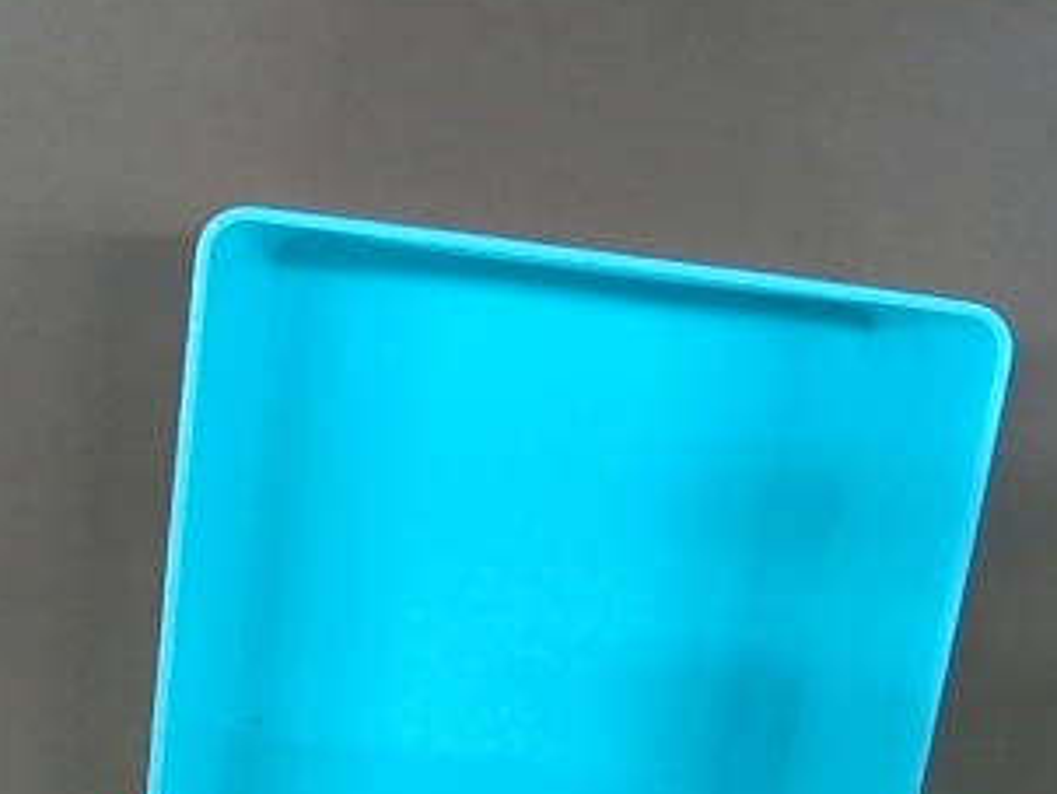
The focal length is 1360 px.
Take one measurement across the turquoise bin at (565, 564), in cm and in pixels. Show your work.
Actual span ≈ 22.7 cm
Edge pixels: (157, 682), (922, 773)
Span in the image = √((922 - 157)² + (773 - 682)²) = 770 px
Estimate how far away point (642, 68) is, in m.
0.472
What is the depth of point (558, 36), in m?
0.471
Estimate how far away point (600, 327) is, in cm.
48.5
